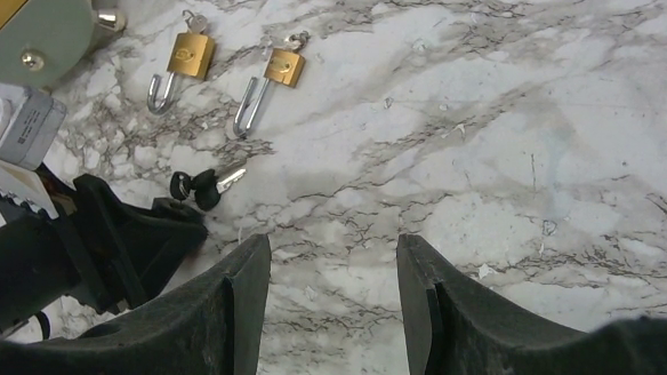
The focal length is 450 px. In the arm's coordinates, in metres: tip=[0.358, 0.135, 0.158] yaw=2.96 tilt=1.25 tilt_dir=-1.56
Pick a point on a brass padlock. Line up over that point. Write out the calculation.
Brass padlock: at (284, 68)
Going straight down, the gripper lands at: (459, 281)
Gap right in the image: about -0.120 m
Gap up in the image: about 0.174 m
Image right, in the arm's axes = (cos(yaw), sin(yaw)) = (cos(2.96), sin(2.96)) = (-0.984, 0.181)
Image up, in the arm's axes = (-sin(yaw), cos(yaw)) = (-0.181, -0.984)
Move = gap right * image right + gap up * image up = -0.120 * (-0.984, 0.181) + 0.174 * (-0.181, -0.984) = (0.087, -0.193) m
New position = tip + move = (0.358, 0.135) + (0.087, -0.193) = (0.445, -0.058) m
Length of the move = sqrt(0.087^2 + (-0.193)^2) = 0.212 m
Lined up to begin with (within 0.02 m)? 0.212 >= 0.02, so no
